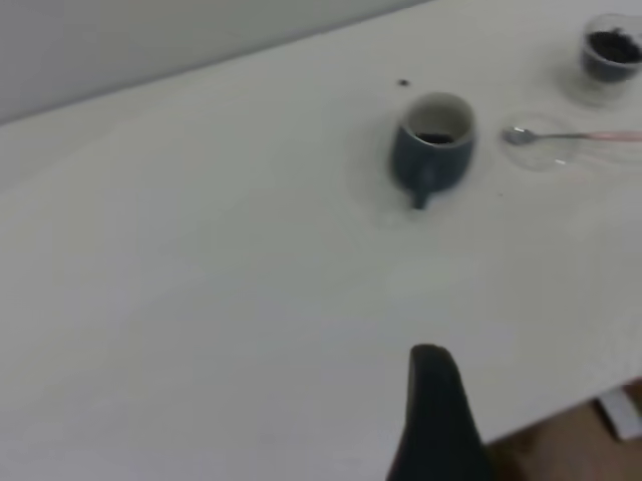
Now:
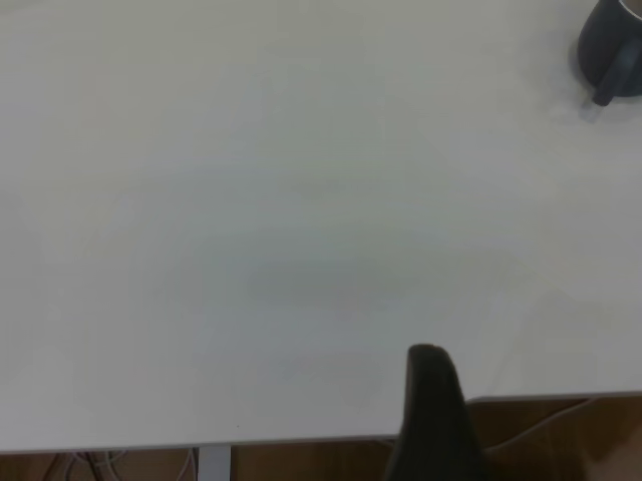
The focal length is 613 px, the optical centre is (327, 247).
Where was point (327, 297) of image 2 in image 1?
[256, 439]
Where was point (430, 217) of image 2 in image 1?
[319, 340]
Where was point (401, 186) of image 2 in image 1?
[288, 320]
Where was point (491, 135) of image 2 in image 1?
[346, 254]
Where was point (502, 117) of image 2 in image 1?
[350, 236]
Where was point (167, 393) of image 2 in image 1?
out of view
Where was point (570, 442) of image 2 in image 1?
[499, 446]
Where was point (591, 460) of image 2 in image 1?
[521, 455]
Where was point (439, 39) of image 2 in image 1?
[281, 183]
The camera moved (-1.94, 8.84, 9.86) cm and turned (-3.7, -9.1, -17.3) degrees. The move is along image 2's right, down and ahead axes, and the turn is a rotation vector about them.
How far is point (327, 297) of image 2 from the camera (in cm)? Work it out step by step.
Match in image 1: (256, 439)
Lens distortion: small
Corrected for the turn = (256, 439) rotated by (3.7, 9.1, 17.3) degrees = (306, 380)
Disparity in y = 380 - 297 = 83 px
Pixels from centre = 380 - 247 = 133 px
Depth = (focal length * move down - pixels from centre * move ahead) / disparity = (613 * 8.84 - 133 * 9.86) / 83 = (5418.92 - 1311.38) / 83 = 4107.54 / 83 = 49.5 cm
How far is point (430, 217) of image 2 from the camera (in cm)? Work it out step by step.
Match in image 1: (319, 340)
Lens distortion: small
Corrected for the turn = (319, 340) rotated by (3.7, 9.1, 17.3) degrees = (394, 309)
Disparity in y = 309 - 217 = 92 px
Pixels from centre = 309 - 247 = 62 px
Depth = (focal length * move down - pixels from centre * move ahead) / disparity = (613 * 8.84 - 62 * 9.86) / 92 = (5418.92 - 611.32) / 92 = 4807.6 / 92 = 52.3 cm
